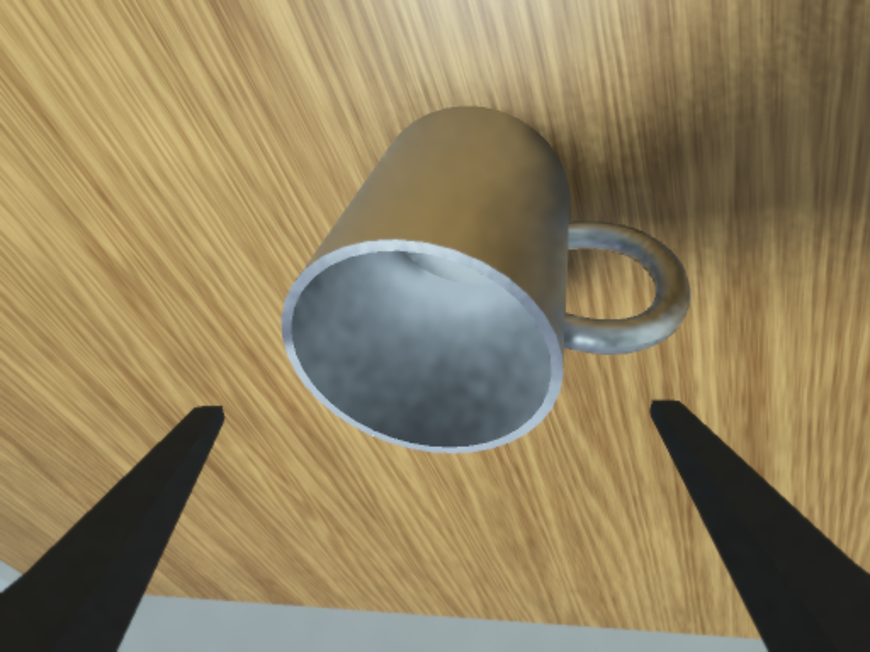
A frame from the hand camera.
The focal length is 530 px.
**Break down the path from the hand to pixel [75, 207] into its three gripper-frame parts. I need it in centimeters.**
18 centimeters to the left / 1 centimeter up / 16 centimeters forward

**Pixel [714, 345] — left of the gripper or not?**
no

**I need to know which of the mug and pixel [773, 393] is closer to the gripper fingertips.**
the mug

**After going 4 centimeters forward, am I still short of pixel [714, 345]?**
yes

